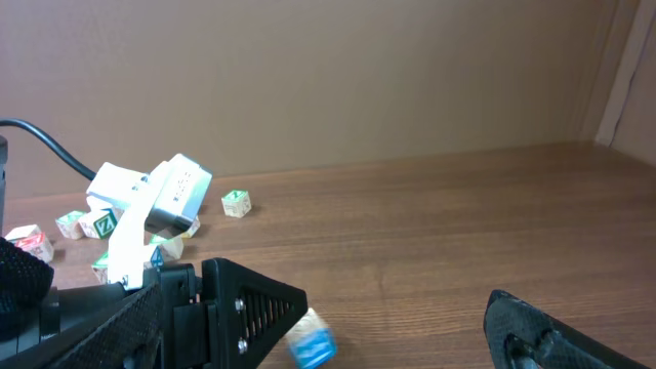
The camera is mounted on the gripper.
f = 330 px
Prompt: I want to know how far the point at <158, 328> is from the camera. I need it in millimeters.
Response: ~92 mm.

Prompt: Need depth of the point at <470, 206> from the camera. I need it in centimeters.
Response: ~46.8 cm.

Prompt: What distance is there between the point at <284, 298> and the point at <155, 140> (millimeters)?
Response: ~504 mm.

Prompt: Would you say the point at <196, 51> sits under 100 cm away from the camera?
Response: Yes.

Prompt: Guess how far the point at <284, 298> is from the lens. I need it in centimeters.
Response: ~20.4 cm.

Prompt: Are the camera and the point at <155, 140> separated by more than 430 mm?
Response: Yes.

